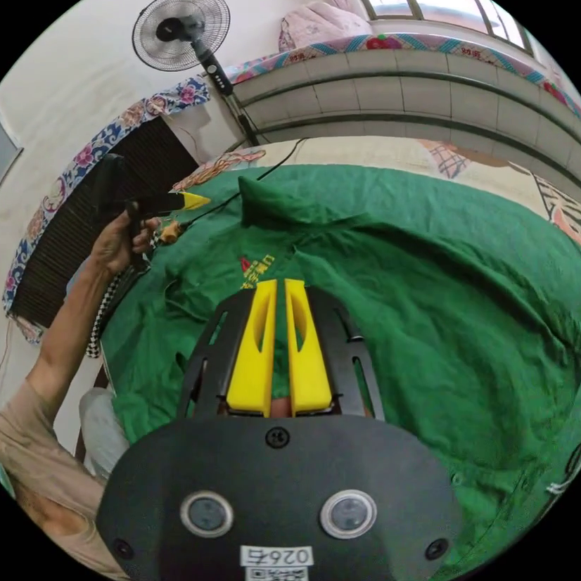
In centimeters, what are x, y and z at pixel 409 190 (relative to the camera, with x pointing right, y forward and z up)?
(22.7, 30.4, 18.6)

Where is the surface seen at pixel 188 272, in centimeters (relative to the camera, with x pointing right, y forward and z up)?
(-21.2, 37.6, 3.7)

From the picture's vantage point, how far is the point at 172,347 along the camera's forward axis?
0.309m

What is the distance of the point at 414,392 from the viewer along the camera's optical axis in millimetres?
186

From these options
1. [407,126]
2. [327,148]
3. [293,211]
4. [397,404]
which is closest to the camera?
[397,404]

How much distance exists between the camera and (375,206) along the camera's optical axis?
0.319 meters

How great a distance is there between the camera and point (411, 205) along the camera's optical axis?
29.1 cm

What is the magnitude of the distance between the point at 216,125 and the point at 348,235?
1531 millimetres

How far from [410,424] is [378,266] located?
0.674 feet

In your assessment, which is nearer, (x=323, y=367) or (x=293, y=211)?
(x=323, y=367)

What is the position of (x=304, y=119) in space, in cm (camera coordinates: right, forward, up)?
(10.2, 94.9, 106.5)

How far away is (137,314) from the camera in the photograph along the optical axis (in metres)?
0.461

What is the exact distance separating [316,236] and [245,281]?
0.142 m

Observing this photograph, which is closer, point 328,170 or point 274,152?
point 328,170

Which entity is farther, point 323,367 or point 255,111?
point 255,111

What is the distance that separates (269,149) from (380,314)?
0.741 m

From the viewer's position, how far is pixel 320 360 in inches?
2.89

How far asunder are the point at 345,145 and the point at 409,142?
191mm

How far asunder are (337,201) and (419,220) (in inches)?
6.27

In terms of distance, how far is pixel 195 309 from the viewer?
1.081ft

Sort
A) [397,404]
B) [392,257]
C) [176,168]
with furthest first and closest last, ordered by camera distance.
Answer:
[176,168]
[392,257]
[397,404]

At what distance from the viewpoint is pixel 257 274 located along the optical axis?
1.087ft

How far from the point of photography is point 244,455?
4.0 centimetres
